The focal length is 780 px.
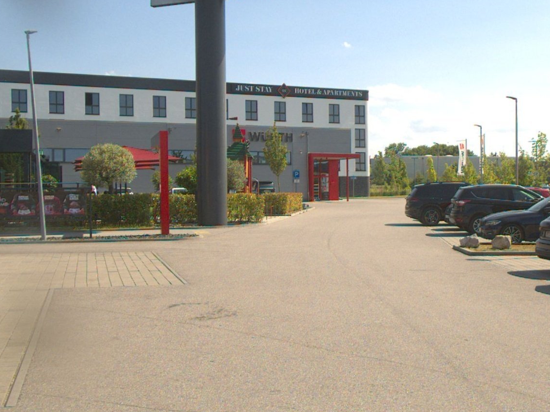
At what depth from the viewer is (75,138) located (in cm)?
6578

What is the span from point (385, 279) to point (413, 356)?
6504 millimetres

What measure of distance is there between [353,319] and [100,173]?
23.7 metres

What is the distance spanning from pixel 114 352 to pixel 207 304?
338 centimetres

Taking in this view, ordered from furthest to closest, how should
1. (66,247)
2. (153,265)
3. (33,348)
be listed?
(66,247), (153,265), (33,348)

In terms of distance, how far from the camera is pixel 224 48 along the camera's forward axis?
31.5 metres

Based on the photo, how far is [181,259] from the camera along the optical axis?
18238 mm

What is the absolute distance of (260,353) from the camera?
764 centimetres

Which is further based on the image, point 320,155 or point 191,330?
point 320,155

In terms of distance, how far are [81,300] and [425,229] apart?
19.8 meters

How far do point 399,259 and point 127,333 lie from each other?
10.3 meters

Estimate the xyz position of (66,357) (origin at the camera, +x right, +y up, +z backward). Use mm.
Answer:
(-1959, -1353, -7520)

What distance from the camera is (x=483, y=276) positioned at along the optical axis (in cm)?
1443

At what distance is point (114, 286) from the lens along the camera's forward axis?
13.4 metres

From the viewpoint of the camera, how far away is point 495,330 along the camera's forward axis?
8.82m

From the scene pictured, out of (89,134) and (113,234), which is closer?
(113,234)

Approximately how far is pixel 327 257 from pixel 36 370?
1186 cm

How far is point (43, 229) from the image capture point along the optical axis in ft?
96.3

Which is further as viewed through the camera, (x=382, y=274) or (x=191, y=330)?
(x=382, y=274)

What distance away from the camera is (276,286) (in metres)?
13.2

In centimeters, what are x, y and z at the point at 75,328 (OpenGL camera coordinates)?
(-232, -136, -931)

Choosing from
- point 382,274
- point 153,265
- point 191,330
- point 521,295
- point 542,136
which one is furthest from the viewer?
point 542,136

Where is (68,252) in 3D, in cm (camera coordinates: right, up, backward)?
(-532, -114, -2065)
